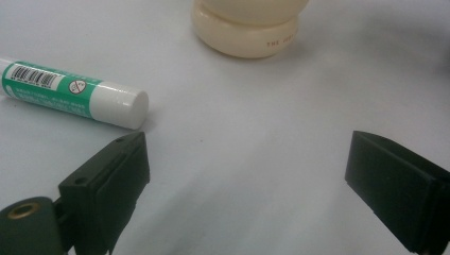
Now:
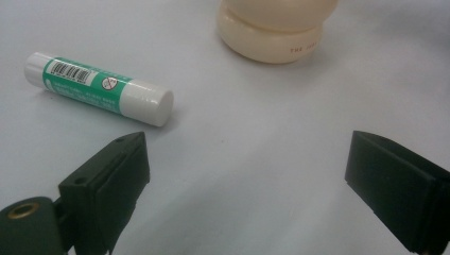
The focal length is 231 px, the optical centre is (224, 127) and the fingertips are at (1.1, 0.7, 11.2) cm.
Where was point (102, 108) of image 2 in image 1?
[71, 114]
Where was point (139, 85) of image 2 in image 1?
[110, 87]
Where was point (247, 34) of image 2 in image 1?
[223, 29]
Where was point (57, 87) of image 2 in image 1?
[20, 93]
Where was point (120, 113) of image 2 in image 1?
[91, 117]
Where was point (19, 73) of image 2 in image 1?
out of view
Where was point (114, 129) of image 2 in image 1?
[86, 134]
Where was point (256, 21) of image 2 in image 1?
[231, 16]
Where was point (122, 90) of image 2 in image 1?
[92, 93]
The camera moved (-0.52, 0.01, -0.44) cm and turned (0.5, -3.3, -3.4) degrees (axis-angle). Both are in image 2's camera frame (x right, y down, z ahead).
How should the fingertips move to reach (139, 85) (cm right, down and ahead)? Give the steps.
Match in image 1: (110, 87)
Lens distortion: small, but the shift is too small to rely on once the turn is undone
Depth by eye: about 14.6 cm
Right of the camera = (x - centre x) * depth / focal length = (139 - 224) * 14.6 / 231 = -5.4 cm
Down from the camera = (y - centre y) * depth / focal length = (85 - 127) * 14.6 / 231 = -2.7 cm
From the fingertips = (right, down, depth) - fingertips = (-5.4, -2.7, 14.6) - (1.1, 0.7, 11.2) = (-6.5, -3.4, 3.4) cm
Would closing now pinch that exact spot? no
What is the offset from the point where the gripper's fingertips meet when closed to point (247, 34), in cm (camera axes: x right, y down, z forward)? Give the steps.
Match in image 1: (223, 29)
Lens distortion: small
Corrected for the turn = (223, 29) rotated by (-0.5, 3.3, 3.4) degrees = (242, 32)
Parallax in x = 242 - 247 = -5 px, too small to triangulate
Depth by eye: about 19.0 cm
Right of the camera = (x - centre x) * depth / focal length = (247 - 224) * 19.0 / 231 = 1.9 cm
Down from the camera = (y - centre y) * depth / focal length = (34 - 127) * 19.0 / 231 = -7.6 cm
From the fingertips = (right, down, depth) - fingertips = (1.9, -7.6, 19.0) - (1.1, 0.7, 11.2) = (0.8, -8.3, 7.8) cm
Would closing now pinch that exact spot? no
